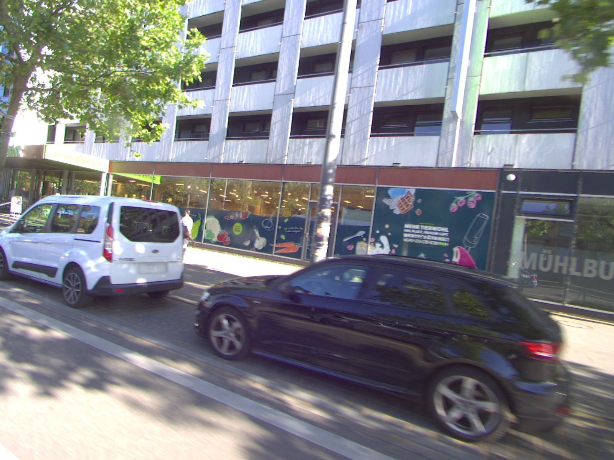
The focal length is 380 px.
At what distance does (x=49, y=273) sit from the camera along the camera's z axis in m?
6.13

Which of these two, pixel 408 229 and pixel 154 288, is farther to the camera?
pixel 408 229

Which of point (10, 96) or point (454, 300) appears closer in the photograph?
point (454, 300)

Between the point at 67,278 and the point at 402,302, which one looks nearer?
the point at 402,302

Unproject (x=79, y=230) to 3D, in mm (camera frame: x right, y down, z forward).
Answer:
(-3709, 9, 5965)

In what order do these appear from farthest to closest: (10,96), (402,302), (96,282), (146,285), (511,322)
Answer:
1. (10,96)
2. (146,285)
3. (96,282)
4. (402,302)
5. (511,322)

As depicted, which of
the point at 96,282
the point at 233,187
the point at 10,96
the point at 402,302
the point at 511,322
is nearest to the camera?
the point at 511,322

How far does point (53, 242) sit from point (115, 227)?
4.63 ft

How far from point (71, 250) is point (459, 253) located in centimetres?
1078

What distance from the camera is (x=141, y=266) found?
6.03 metres

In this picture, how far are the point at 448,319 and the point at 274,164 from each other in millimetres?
15765

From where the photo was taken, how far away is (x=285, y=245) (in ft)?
50.4

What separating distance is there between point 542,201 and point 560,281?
227 cm

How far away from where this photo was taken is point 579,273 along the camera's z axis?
1090 centimetres

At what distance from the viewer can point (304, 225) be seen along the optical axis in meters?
15.0

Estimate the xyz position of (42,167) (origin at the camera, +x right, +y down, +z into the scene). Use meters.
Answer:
(-16.05, -3.67, 22.21)

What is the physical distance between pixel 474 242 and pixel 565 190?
8.81 ft

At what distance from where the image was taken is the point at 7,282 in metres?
7.10

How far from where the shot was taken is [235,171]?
1685 centimetres

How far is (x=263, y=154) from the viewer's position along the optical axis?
61.6ft

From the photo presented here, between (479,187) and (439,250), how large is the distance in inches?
87.5

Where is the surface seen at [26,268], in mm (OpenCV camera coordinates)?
(-5093, 681, 6579)

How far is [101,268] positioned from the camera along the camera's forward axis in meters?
5.63
